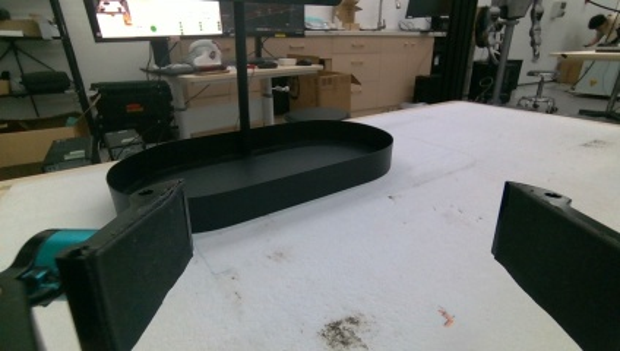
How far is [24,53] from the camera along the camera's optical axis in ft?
7.50

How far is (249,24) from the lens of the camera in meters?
1.81

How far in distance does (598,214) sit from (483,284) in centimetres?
15.7

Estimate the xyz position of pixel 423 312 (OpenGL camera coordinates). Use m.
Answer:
(0.061, -0.074, -0.170)

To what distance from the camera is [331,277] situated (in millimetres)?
196

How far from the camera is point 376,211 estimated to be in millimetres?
269

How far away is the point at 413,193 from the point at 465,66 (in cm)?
143.3

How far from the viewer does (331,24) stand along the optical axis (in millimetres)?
2928

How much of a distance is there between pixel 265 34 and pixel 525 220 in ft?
6.58

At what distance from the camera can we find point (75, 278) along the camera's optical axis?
0.05 meters

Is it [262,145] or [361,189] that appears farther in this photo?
[262,145]

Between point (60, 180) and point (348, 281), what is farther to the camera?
point (60, 180)

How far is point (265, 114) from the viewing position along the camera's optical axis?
6.879 ft

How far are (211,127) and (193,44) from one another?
475 millimetres

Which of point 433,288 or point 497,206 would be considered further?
point 497,206

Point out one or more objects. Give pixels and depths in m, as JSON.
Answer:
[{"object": "tray", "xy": [256, 171], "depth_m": 0.352}]

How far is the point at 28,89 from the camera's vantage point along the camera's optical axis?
82.19 inches

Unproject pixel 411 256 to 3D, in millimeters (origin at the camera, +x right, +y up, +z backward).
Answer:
(68, -55, -213)
